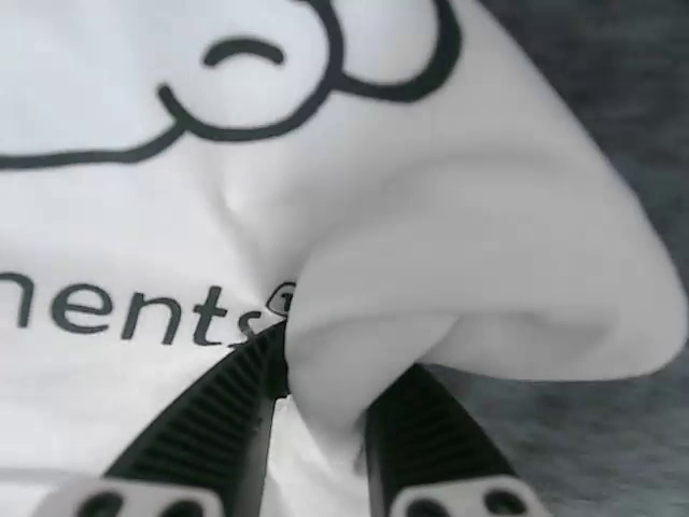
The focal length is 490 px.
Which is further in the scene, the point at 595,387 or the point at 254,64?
the point at 595,387

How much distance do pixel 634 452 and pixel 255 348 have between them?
0.126 meters

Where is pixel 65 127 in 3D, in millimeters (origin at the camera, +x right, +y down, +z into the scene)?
(-70, -32, 126)

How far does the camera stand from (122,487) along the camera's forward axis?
0.087 m

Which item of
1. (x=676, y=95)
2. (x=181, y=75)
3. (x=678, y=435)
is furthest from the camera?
(x=678, y=435)

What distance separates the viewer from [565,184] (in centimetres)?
11.7

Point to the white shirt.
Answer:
(355,163)

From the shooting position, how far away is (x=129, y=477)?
0.309 feet

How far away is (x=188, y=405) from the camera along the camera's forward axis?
116 mm

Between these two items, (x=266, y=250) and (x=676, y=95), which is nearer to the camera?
(x=676, y=95)

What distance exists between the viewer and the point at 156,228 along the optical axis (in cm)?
14.1

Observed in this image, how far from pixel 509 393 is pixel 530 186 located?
65mm

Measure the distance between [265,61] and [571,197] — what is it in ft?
0.260

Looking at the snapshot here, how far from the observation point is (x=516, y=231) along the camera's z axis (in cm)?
12.2

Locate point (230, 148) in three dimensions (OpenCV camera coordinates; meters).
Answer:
(-0.028, -0.027, 0.126)

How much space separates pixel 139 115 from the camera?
0.402ft

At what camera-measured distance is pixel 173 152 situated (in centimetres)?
12.8

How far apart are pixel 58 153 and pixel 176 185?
0.103 ft
